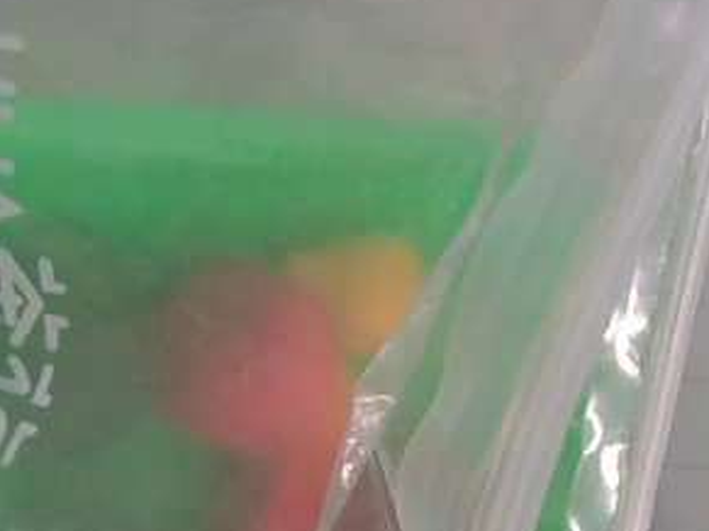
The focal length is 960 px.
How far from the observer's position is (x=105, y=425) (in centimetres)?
33.4

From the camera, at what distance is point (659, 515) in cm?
75.1

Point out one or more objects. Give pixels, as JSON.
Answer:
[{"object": "zipper", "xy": [698, 227]}]

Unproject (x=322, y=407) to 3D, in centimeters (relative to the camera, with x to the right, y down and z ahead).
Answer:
(-1.1, 5.2, 34.9)

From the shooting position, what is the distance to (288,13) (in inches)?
18.23

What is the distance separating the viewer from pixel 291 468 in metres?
0.347

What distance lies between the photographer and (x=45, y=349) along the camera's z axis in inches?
13.37

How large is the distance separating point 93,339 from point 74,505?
0.058 m

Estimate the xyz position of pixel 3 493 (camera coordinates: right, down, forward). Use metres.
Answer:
(-0.118, 0.077, 0.327)

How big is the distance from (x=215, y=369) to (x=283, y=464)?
42 mm

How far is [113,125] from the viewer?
1.214 ft

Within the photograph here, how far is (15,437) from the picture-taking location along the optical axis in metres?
0.332

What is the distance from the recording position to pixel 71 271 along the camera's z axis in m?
0.348
